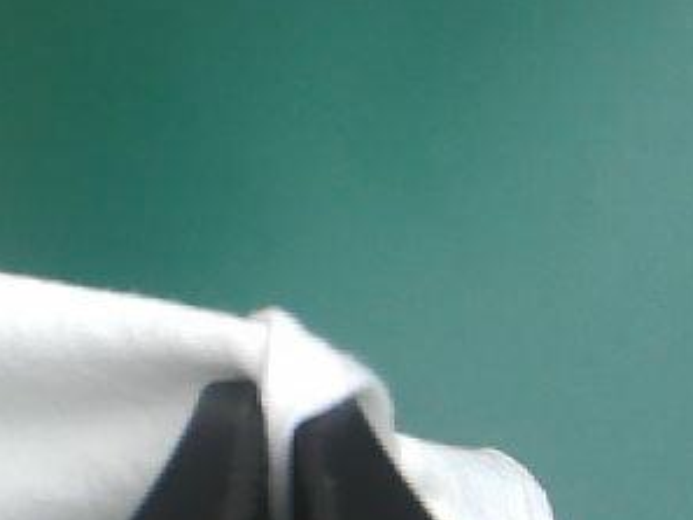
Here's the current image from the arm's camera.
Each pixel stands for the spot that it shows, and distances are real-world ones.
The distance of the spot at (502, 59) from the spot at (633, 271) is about 4.8in.
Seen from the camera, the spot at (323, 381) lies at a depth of 4.6in.
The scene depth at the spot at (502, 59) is 22.2in.
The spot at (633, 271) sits 20.5in from the camera.
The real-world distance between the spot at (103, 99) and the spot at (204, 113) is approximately 2.0in.
